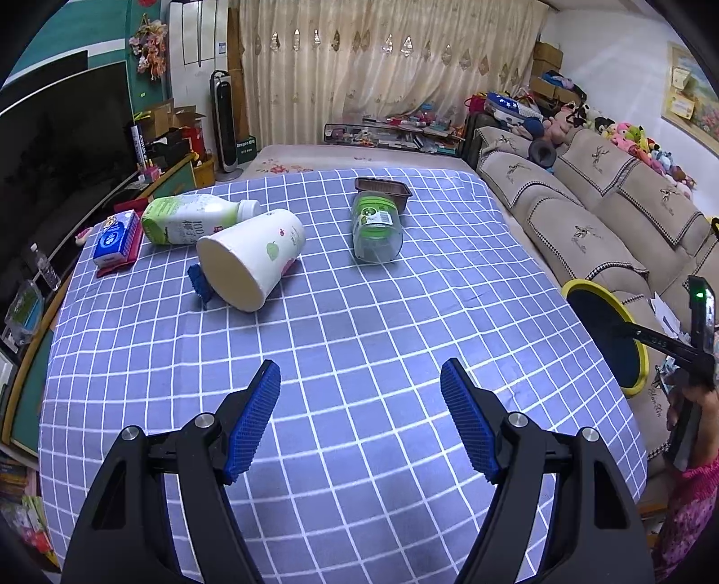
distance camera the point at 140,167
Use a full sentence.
From where the picture was taken, the point at 140,167 is about 4.0 feet away.

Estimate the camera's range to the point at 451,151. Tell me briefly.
The point at 451,151 is at a depth of 7.1 feet.

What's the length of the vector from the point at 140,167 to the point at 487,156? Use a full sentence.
From the point at 140,167 to the point at 487,156 it is 8.0 feet.

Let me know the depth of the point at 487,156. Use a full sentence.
From the lens, the point at 487,156 is about 5.7 feet away.

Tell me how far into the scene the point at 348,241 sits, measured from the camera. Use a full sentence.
Along the camera's viewing axis, the point at 348,241 is 1.0 feet out.

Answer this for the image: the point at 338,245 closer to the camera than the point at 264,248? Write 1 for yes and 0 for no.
0

